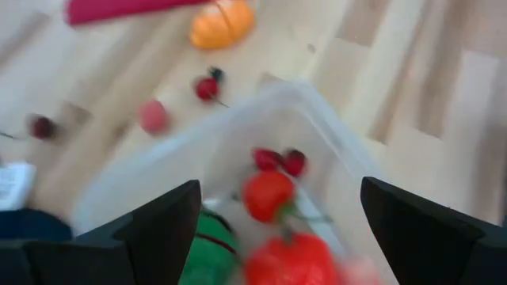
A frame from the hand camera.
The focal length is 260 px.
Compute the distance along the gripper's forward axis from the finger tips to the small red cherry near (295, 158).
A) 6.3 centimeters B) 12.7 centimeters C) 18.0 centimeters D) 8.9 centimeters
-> D
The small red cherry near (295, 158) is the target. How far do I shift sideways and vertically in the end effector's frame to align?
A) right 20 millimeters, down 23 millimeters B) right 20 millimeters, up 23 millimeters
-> A
